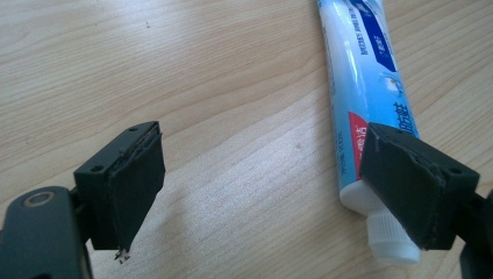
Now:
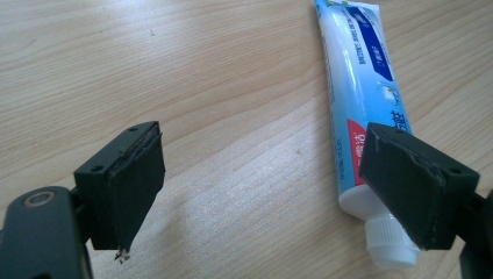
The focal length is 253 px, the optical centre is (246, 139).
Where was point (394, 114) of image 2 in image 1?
[397, 106]
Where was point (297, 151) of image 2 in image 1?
[296, 145]
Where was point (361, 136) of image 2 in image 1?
[362, 129]
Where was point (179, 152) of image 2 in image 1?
[176, 147]
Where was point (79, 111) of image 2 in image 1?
[73, 105]
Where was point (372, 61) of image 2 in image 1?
[374, 51]
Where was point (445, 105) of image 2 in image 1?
[450, 96]
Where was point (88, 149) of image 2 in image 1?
[83, 144]
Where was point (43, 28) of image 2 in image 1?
[36, 21]
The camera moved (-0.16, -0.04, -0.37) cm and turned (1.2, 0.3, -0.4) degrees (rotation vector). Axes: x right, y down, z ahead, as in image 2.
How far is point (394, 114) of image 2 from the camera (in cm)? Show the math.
Match in image 1: (397, 106)
Lens distortion: small
Corrected for the turn = (397, 106) rotated by (-1.2, -0.3, 0.4) degrees = (395, 113)
Disparity in x = 395 − 394 = 1 px, too small to triangulate
Depth ≈ 12.4 cm
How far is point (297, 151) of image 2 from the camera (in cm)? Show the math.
Match in image 1: (296, 145)
Lens distortion: small
Corrected for the turn = (296, 145) rotated by (-1.2, -0.3, 0.4) degrees = (295, 151)
Disparity in x = 295 − 297 = -2 px, too small to triangulate
Depth ≈ 14.9 cm
